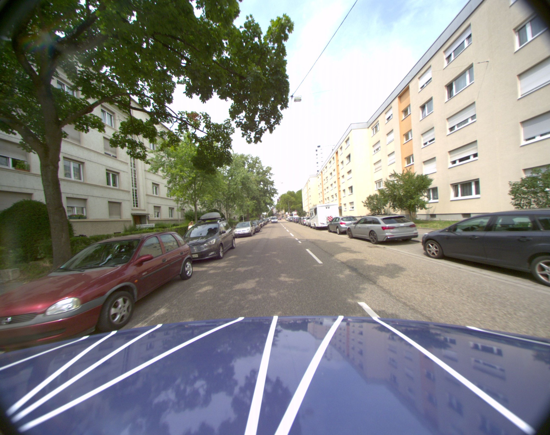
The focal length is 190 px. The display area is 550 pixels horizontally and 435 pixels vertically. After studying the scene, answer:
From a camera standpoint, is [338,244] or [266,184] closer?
[338,244]

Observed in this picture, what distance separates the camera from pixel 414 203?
51.1 feet

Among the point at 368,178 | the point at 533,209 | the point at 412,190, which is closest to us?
the point at 533,209

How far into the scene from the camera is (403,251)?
27.7ft

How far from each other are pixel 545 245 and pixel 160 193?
102ft

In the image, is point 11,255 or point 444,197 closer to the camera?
point 11,255

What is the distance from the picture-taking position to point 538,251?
3742mm

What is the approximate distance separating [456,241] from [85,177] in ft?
77.7

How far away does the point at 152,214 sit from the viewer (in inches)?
963

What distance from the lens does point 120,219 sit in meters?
19.2

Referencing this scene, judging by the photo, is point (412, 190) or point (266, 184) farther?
point (266, 184)

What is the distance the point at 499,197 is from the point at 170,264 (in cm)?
1906

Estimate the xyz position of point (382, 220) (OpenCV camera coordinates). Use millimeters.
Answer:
(5272, 57, 9576)

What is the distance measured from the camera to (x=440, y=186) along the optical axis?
57.0 ft

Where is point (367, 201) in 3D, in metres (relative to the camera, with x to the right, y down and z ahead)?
(14.77, -2.86, 31.13)

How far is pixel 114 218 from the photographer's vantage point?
18809 millimetres

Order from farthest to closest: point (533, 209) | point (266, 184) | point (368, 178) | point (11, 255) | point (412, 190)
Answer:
point (266, 184), point (368, 178), point (412, 190), point (533, 209), point (11, 255)

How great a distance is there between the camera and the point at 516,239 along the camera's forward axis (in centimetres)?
412

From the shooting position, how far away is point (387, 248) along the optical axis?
936 cm

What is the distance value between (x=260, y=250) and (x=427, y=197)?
14957 mm

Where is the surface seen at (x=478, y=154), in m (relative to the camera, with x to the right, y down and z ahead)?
(14.42, -4.61, 13.75)

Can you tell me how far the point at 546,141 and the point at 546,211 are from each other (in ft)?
14.7

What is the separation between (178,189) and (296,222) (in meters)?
31.7
